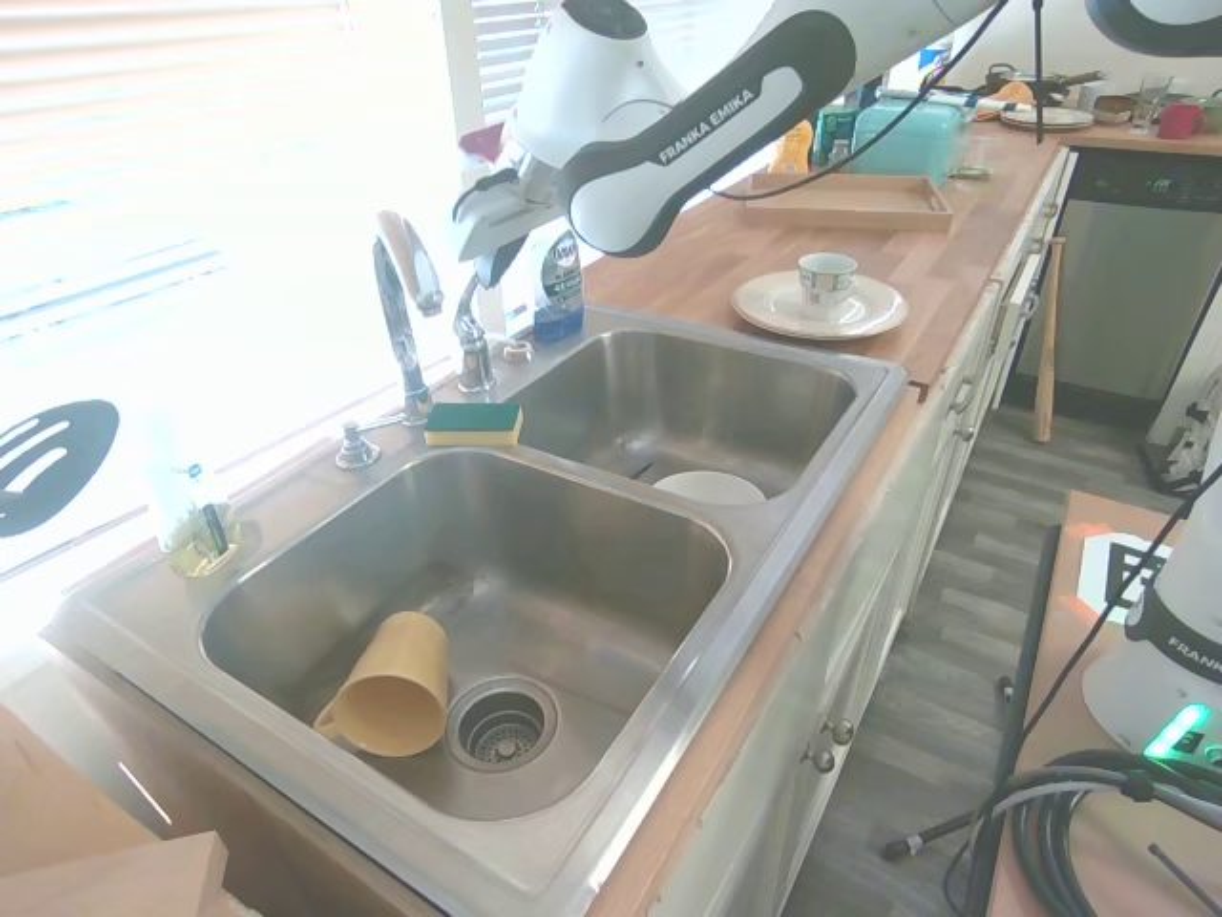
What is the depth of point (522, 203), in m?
0.74
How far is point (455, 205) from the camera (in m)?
0.69
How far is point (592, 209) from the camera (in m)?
0.60
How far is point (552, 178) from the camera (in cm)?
70.0
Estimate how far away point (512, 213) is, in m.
0.75
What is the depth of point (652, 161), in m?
0.57
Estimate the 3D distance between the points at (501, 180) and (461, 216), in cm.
5.0
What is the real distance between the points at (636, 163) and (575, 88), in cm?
10.7
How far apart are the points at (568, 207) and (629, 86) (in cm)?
11.7
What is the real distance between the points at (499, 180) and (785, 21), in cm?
29.8
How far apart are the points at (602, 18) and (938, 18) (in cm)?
25.2
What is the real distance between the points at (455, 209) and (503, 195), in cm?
5.1
